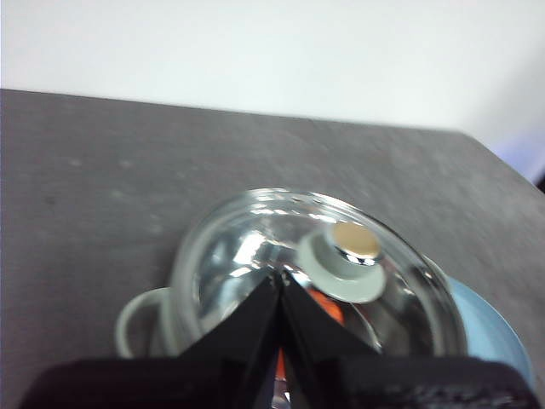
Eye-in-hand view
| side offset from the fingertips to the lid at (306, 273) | right by 2.0 cm |
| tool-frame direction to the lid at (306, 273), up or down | down |
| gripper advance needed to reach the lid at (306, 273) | 12.8 cm |
